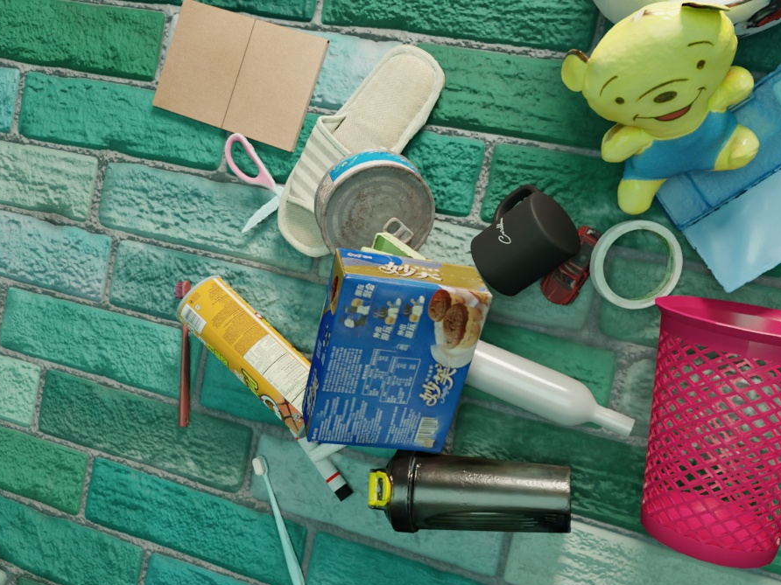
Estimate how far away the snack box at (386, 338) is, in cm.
85.2
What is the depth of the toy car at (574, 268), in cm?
87.7
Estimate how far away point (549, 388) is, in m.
0.854
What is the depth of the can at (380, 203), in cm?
90.0
